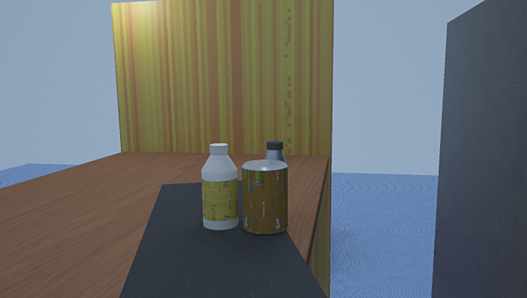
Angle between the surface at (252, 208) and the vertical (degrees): 0
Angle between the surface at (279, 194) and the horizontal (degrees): 90
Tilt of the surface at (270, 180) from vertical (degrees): 0
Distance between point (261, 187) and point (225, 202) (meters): 0.08
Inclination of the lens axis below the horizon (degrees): 9
